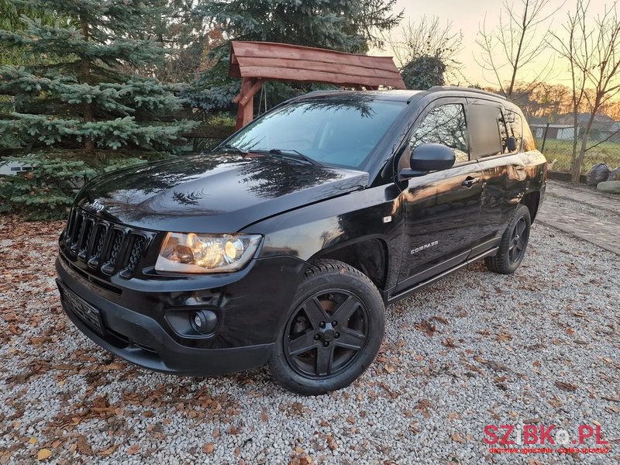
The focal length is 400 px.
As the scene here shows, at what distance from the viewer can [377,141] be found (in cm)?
266

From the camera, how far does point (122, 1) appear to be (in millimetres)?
5891

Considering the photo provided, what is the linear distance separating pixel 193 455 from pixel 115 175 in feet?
5.74

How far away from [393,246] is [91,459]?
6.56ft

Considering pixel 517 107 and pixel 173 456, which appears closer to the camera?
pixel 173 456

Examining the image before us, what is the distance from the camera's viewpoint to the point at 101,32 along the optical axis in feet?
19.9

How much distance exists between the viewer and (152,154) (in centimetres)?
639

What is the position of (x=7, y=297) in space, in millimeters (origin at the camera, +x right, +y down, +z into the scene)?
(-2650, 567, 3496)

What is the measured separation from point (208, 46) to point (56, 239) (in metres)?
15.7

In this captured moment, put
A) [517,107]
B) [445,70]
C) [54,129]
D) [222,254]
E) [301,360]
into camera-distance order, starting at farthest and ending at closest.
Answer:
[445,70] > [54,129] > [517,107] > [301,360] > [222,254]

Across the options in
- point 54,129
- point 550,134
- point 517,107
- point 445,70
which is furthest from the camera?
point 550,134

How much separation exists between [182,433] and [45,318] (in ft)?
6.06

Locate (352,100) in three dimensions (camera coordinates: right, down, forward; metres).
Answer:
(0.34, -1.06, 3.20)

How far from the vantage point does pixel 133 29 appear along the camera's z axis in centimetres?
616

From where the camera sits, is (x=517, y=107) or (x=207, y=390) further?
(x=517, y=107)

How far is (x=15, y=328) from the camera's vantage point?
9.85 ft

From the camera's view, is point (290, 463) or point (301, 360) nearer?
point (290, 463)

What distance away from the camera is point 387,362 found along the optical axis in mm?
2809

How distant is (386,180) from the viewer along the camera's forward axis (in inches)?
99.2

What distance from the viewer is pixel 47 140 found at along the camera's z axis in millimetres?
5480

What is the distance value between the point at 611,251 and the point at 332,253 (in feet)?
17.4

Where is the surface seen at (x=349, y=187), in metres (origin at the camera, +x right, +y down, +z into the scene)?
(0.23, -0.26, 2.33)

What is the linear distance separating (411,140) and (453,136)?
0.71m
